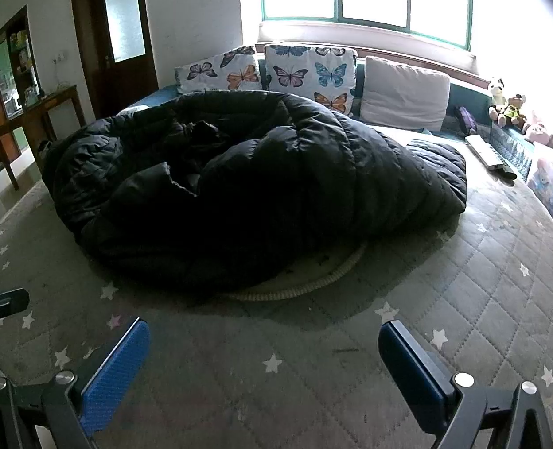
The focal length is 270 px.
[INFO] the surface at <340, 124> depth estimate: 0.25 m.
[INFO] range to the white pillow near <406, 95>: 1.30 m.
[INFO] the surface at <319, 84> / the surface at <200, 107> distance: 1.28 m.
[INFO] nearer item, the surface at <405, 368> vs the surface at <101, 335>: The surface at <405, 368>.
[INFO] the surface at <200, 107> depth from viewpoint: 0.34 m.
[INFO] the mattress near <461, 288> depth from viewpoint: 0.25 m.
[INFO] distance between the white pillow near <406, 95> and the mattress near <461, 288>: 1.44 m.
